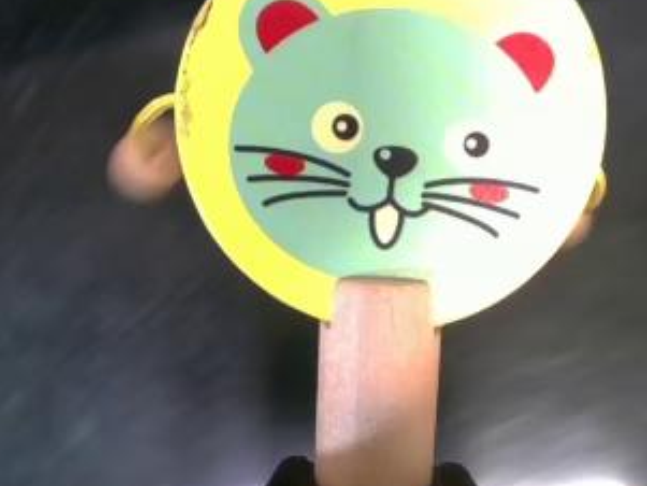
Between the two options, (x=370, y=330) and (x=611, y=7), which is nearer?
(x=370, y=330)

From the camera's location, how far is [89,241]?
0.646ft

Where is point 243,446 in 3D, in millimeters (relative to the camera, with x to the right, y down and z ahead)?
(-21, 54, 189)

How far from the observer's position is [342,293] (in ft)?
0.24

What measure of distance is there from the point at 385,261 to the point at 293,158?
1.4 centimetres

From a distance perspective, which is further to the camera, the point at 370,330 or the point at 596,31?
the point at 596,31

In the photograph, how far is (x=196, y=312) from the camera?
0.19 meters

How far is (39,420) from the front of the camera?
19.2 centimetres

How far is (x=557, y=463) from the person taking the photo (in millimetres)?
184

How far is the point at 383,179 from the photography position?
0.233ft

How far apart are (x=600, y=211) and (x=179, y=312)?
0.12m

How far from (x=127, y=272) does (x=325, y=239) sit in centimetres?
13.3

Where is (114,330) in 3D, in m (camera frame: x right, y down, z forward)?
(-0.056, 0.024, 0.194)

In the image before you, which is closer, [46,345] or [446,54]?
[446,54]

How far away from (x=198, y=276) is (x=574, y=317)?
0.338 ft

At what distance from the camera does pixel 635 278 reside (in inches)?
7.39

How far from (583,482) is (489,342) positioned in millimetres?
45

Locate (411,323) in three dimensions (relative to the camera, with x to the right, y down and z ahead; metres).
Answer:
(0.009, 0.008, 0.073)

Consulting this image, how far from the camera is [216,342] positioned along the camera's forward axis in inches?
7.56

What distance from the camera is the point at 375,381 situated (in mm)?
73

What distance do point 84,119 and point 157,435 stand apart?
0.292 feet
